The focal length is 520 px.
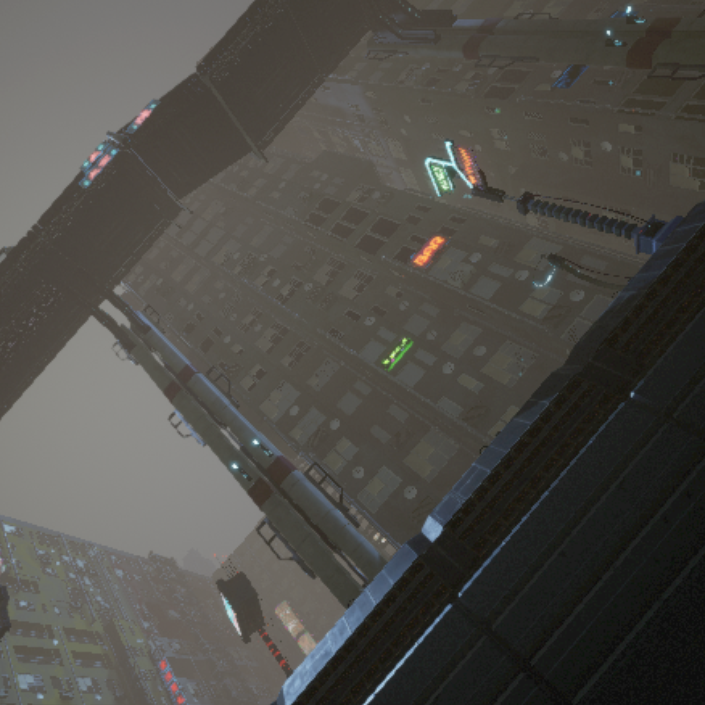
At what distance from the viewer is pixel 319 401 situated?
28853 millimetres

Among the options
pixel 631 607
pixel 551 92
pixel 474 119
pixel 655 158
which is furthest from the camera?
pixel 474 119

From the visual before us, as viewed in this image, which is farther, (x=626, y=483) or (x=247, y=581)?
(x=247, y=581)

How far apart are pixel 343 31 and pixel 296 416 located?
23.1 metres

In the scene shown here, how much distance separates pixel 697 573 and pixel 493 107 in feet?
107

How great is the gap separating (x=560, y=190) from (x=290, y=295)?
18345 mm

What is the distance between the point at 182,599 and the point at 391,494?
176 feet

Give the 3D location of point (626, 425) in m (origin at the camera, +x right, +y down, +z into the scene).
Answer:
(5.99, 1.68, 11.82)

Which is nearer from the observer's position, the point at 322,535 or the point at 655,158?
the point at 322,535

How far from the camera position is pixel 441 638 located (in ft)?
35.7

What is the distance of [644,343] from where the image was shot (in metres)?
13.1

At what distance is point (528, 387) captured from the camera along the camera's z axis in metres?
25.7

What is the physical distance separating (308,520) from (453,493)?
25.5ft

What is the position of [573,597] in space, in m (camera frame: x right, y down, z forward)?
(4.47, 5.02, 10.40)

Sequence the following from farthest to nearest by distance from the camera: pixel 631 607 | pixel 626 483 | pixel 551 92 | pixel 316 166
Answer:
pixel 316 166
pixel 551 92
pixel 626 483
pixel 631 607

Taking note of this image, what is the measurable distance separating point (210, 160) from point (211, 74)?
15.0 feet

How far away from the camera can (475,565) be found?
1185 cm

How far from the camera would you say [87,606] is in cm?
5198

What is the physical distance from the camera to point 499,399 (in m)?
24.3

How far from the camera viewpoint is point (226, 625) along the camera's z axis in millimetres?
68995

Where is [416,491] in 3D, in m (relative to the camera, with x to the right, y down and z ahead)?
(2.86, 6.48, 23.47)

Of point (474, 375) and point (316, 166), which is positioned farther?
point (316, 166)

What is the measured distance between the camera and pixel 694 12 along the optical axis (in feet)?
112
